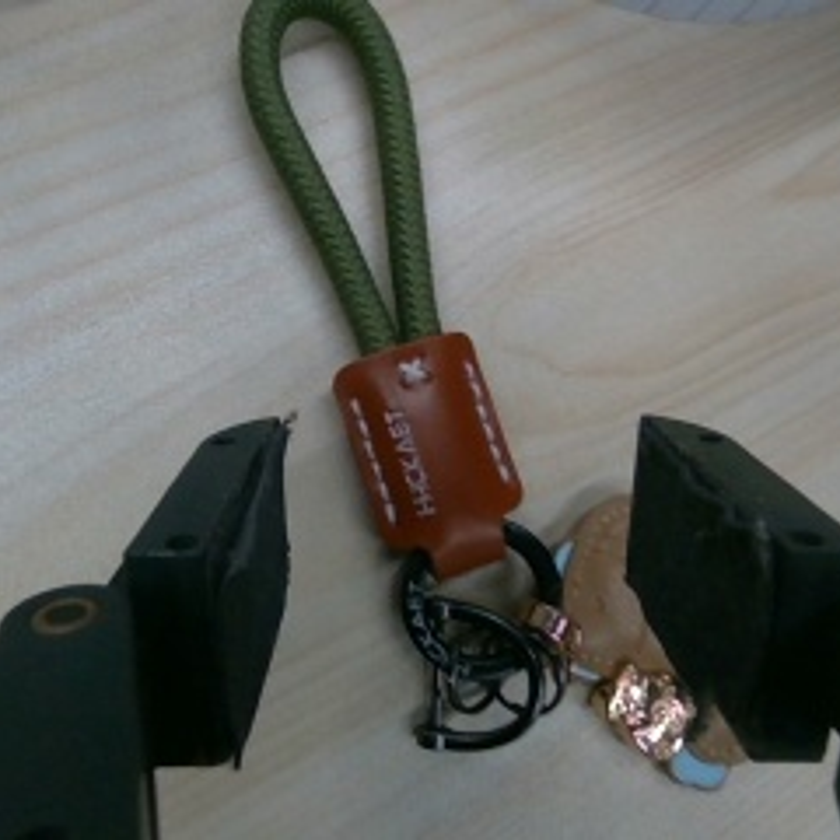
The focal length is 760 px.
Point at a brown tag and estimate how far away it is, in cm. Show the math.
Pixel: (442, 481)
Endpoints: (396, 347), (470, 569)
Apparent size = √((470 - 396)² + (569 - 347)²) = 234 px
Real size ≈ 3.9 cm
Depth = focal length · real size / apparent size = 760 · 3.9 / 234 = 12.7 cm
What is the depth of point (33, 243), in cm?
12.4
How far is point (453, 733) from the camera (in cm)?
13.0
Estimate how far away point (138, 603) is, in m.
0.070
